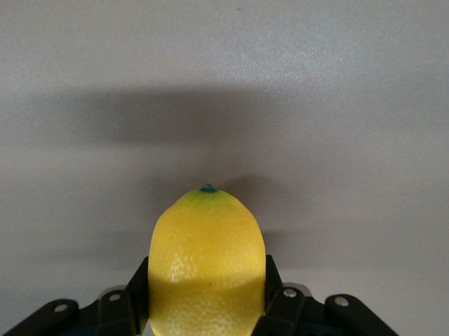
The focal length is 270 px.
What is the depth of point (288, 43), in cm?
14.0
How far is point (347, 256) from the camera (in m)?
0.17
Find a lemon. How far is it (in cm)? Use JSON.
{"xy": [206, 259], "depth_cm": 11.7}
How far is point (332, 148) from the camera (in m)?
0.15
